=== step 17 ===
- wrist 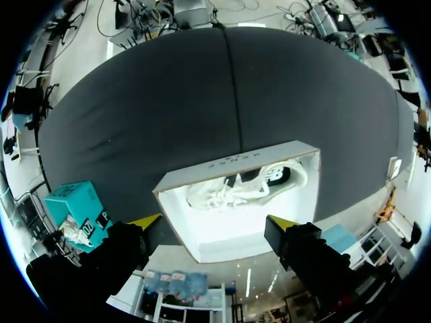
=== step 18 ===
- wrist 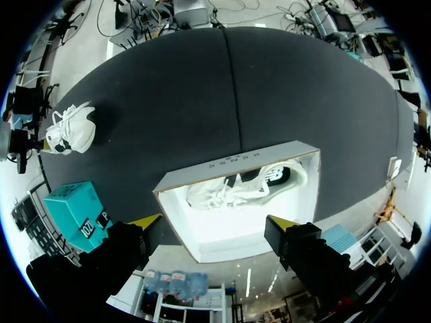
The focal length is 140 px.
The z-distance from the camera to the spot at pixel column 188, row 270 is 69 inches.
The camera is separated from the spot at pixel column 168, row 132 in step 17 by 13 inches.
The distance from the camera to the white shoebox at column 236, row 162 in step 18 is 12 inches.
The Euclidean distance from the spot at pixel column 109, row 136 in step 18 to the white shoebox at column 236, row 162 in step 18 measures 15 inches.
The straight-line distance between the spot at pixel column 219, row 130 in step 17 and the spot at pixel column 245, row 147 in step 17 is 3 inches.
